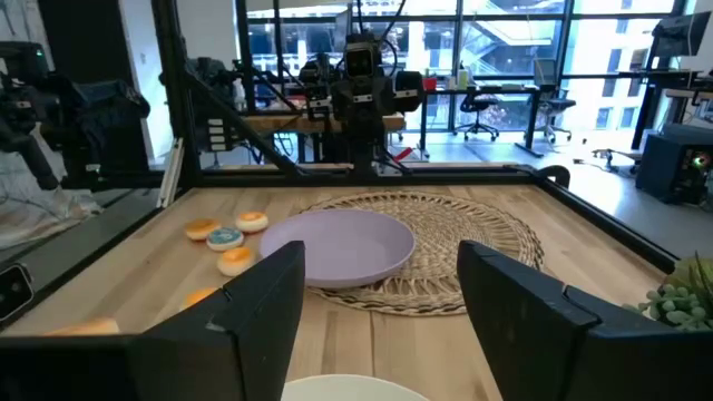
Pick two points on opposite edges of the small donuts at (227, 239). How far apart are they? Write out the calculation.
Real span ~ 5.1 cm
Opposite edges: (206, 239), (243, 239)
Apparent span = 243 - 206 = 37 px
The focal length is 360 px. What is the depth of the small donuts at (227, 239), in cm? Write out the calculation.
Depth = focal length * real span / apparent span = 360 * 5.1 / 37 = 49.6 cm
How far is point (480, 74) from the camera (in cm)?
423.1
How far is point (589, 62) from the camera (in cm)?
405.6
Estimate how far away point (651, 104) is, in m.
3.328
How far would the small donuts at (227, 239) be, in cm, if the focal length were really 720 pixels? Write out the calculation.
Depth = focal length * real span / apparent span = 720 * 5.1 / 37 = 99.2 cm
